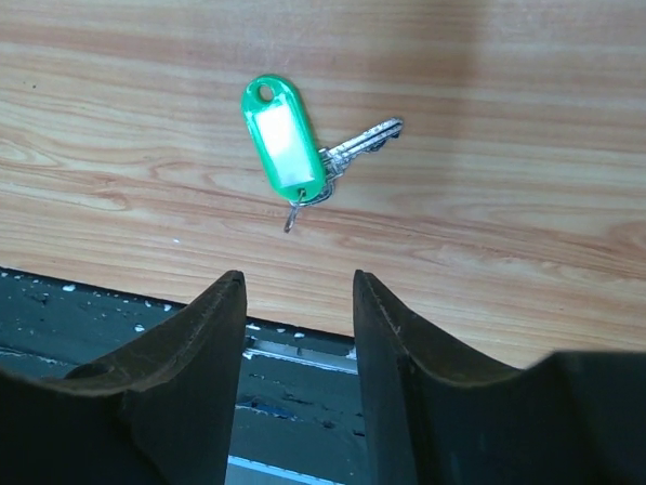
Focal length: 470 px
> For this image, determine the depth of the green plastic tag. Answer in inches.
Around 6.4in.
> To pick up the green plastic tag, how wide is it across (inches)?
Around 0.9in.
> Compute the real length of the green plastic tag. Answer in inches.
Around 1.9in.
